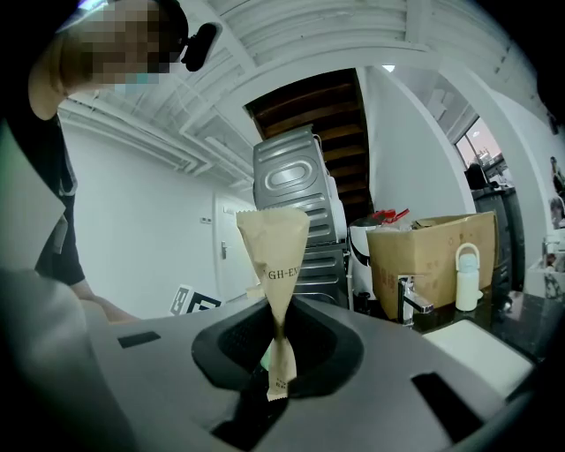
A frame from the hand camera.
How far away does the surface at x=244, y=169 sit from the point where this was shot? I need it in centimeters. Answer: 215.9 centimeters
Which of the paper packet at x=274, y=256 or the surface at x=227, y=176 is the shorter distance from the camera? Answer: the paper packet at x=274, y=256
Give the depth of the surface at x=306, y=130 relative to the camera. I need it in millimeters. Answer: 798 millimeters
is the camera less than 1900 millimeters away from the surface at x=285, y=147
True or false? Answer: true
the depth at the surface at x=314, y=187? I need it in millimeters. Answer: 744 millimeters
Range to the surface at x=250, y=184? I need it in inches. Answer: 107.8 inches
